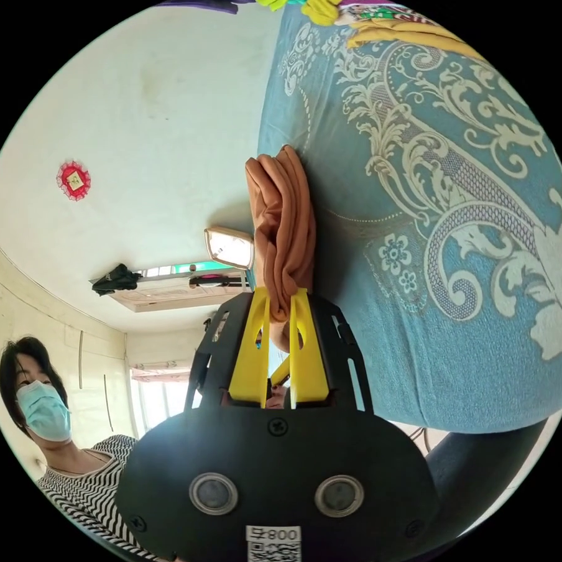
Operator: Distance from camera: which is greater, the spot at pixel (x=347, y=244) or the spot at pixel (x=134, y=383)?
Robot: the spot at pixel (x=134, y=383)
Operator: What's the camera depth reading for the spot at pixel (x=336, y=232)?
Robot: about 22.8 cm
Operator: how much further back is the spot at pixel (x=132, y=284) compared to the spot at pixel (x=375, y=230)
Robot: about 102.9 cm
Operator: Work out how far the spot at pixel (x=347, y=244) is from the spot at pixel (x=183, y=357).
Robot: about 351.1 cm
